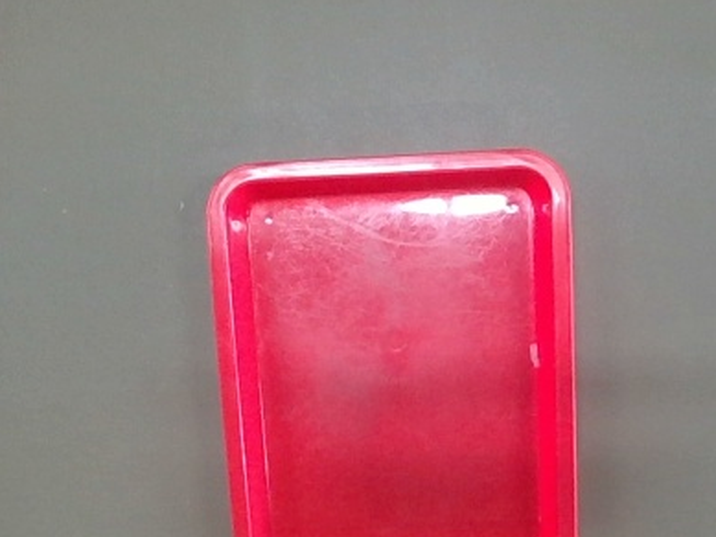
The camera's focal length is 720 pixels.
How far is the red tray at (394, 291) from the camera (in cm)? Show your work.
Actual size ≈ 26.7 cm
Edge pixels: (222, 379), (573, 368)
Size in the image = √((573 − 222)² + (379 − 368)²) = 351 px
Distance = focal length × actual size ÷ size in the image = 720 × 26.7 ÷ 351 = 54.8 cm
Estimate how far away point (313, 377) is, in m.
0.566
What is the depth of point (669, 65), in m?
0.530
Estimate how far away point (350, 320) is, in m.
0.560
